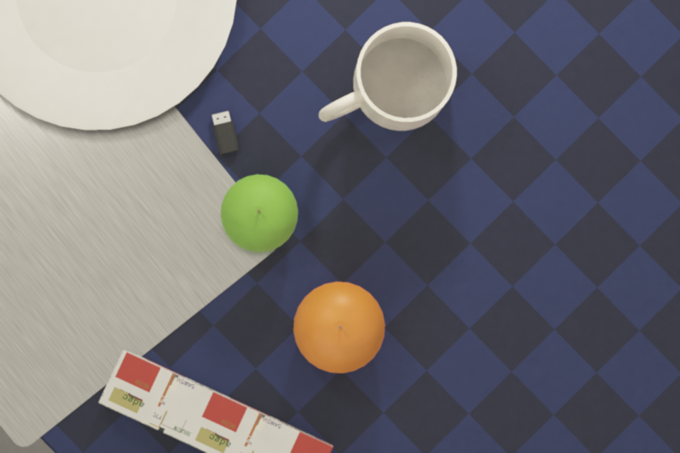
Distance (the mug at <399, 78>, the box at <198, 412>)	1.1 ft
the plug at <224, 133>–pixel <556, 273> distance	1.0 ft
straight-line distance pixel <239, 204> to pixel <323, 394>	0.6 ft
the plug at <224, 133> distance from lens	6.4 ft
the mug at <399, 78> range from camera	6.4 ft
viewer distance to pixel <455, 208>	6.4 ft
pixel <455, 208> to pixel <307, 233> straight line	0.4 ft
